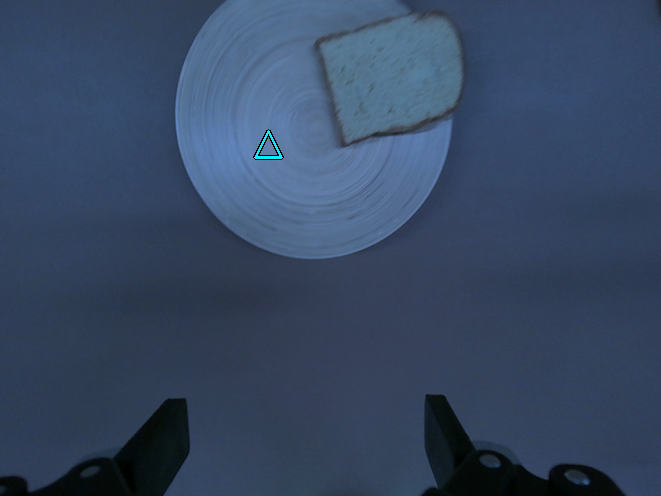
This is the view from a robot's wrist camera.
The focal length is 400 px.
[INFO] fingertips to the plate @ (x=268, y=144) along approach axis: 32 cm
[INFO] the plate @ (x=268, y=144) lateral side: left
